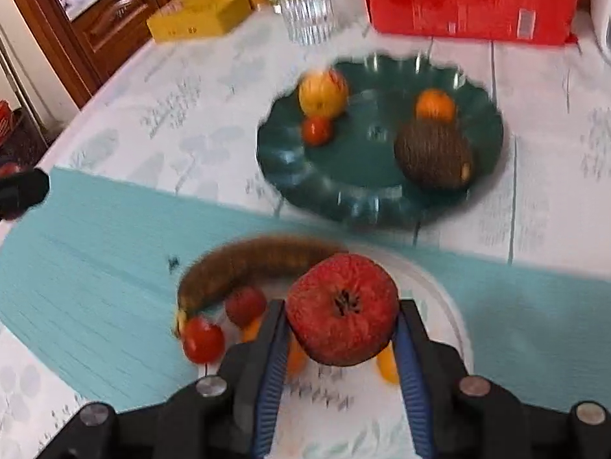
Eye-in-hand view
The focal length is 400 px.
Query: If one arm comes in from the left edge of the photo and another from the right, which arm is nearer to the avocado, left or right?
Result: right
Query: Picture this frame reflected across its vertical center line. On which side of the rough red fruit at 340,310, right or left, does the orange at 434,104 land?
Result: left
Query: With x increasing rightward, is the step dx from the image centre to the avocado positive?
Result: yes
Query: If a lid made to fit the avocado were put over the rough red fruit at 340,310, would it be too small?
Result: no
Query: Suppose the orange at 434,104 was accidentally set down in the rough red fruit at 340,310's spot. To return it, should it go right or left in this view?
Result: right
